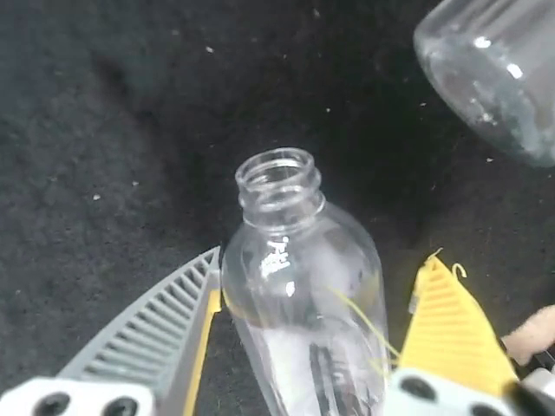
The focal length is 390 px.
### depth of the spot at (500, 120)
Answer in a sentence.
Relative to the camera, the spot at (500, 120) sits at a depth of 8.3cm.

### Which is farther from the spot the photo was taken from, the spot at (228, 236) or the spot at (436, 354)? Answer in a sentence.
When the spot at (228, 236) and the spot at (436, 354) are compared by camera distance, the farther is the spot at (228, 236).

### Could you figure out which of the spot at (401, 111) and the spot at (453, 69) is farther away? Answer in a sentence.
Given the spot at (401, 111) and the spot at (453, 69), the farther one from the lens is the spot at (401, 111).

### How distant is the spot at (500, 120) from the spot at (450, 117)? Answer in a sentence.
Between the spot at (450, 117) and the spot at (500, 120), the distance is 3.2cm.

